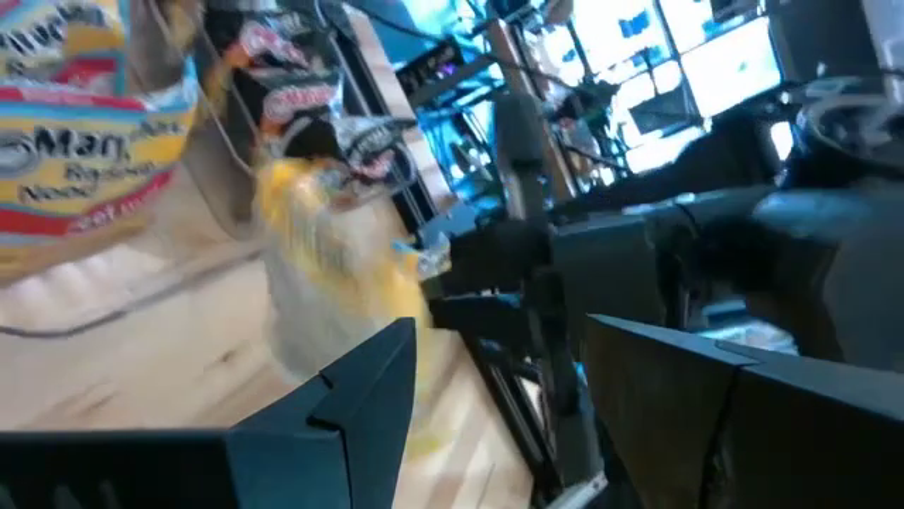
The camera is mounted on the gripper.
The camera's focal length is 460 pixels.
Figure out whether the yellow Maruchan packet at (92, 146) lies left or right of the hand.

left

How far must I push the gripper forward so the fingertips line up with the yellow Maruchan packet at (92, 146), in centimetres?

~12 cm

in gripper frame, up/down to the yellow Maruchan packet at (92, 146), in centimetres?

up by 3 cm

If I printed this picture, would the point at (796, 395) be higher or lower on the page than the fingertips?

lower

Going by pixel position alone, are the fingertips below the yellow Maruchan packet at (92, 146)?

yes

